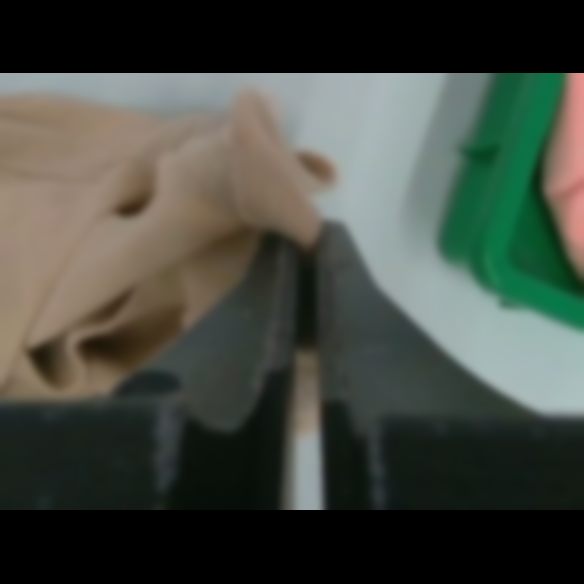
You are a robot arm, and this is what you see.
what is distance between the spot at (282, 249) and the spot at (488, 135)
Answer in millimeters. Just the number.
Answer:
227
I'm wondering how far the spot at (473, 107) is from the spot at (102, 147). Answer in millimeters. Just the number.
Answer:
177
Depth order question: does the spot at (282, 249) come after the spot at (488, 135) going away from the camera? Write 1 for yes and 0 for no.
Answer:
0
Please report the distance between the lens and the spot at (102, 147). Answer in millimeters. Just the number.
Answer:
273
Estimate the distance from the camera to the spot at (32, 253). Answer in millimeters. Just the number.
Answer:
247
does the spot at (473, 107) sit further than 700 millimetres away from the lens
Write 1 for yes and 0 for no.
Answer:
0
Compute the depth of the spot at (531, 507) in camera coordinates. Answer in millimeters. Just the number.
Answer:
38
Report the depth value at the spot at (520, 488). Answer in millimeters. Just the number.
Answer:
38
